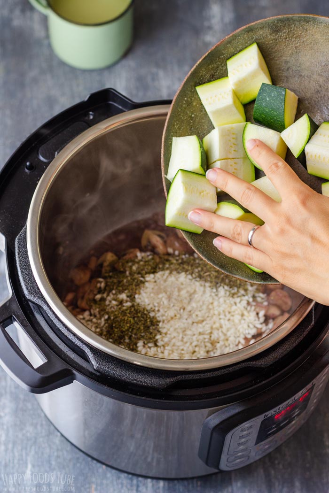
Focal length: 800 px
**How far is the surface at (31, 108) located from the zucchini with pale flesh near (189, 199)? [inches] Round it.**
14 in

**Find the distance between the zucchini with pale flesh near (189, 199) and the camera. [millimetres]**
552 mm

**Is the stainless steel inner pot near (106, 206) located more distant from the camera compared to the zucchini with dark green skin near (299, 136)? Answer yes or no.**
yes

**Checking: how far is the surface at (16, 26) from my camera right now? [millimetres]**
901 mm

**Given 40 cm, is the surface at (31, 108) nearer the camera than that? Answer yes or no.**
no

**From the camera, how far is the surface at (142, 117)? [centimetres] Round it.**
65 cm

